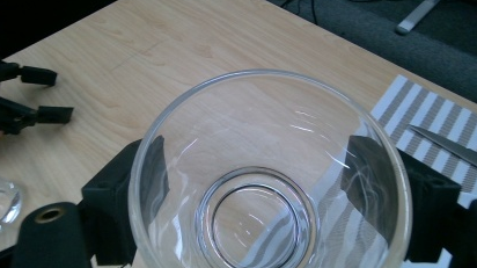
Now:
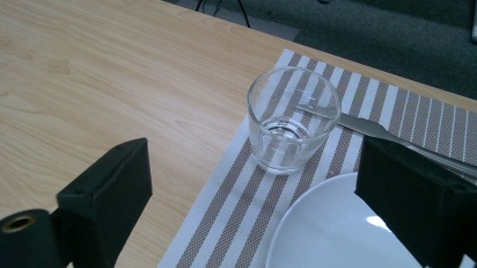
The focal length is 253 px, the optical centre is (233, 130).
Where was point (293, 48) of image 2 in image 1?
[406, 74]
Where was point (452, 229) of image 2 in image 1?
on the gripper
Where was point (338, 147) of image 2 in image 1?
[445, 169]
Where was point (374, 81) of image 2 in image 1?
out of view
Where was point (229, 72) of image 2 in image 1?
[347, 84]
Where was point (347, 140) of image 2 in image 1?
[454, 166]
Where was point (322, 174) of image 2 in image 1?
hidden
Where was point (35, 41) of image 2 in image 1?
[183, 26]
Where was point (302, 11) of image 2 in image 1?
[376, 38]
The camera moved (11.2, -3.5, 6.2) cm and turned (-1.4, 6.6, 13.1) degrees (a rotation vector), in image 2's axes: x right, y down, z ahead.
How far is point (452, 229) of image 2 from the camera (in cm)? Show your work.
Match in image 1: it moves with the camera, so can't triangulate
Estimated depth ≈ 6.1 cm
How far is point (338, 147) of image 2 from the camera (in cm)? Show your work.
Match in image 1: (445, 169)
Lens distortion: small
With the camera's turn undone = (445, 169) rotated by (1.4, -6.6, -13.1) degrees = (402, 118)
Parallax in x = 402 − 338 = 64 px
Pixels from centre = 402 − 233 = 169 px
Depth = (focal length × move right − pixels from centre × move ahead) ÷ parallax = (253 × 11.2 − 169 × 6.2) ÷ 64 = (2833.6 − 1047.8) ÷ 64 = 1785.8 ÷ 64 = 27.9 cm
